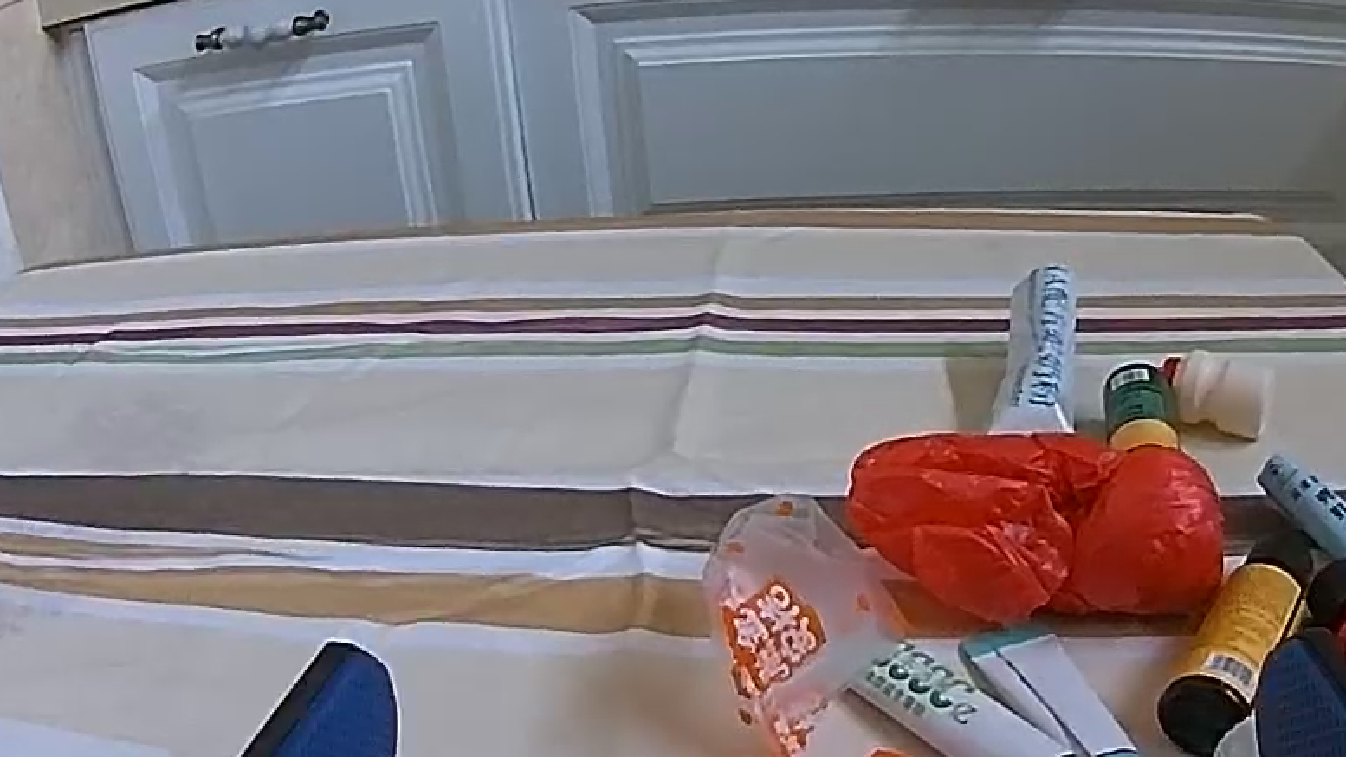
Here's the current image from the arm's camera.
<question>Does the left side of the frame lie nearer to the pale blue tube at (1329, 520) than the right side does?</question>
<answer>no</answer>
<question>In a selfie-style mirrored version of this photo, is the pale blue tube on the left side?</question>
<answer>yes</answer>
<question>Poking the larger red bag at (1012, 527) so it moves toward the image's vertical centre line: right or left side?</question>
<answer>right</answer>
